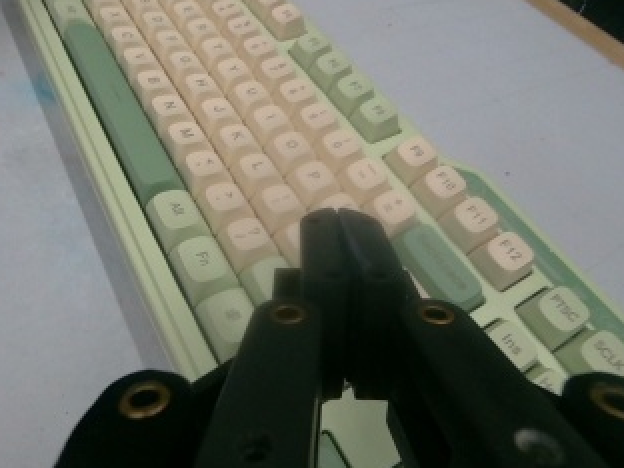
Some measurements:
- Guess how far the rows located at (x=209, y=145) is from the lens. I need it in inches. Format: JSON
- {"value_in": 7.1}
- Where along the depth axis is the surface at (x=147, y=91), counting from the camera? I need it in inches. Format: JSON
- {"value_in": 7.5}
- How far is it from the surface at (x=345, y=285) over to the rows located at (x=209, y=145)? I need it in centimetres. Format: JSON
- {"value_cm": 12.2}
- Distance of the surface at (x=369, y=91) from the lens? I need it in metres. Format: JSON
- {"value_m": 0.205}
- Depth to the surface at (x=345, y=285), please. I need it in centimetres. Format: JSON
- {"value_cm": 7.8}
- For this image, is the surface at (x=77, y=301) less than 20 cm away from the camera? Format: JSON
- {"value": true}
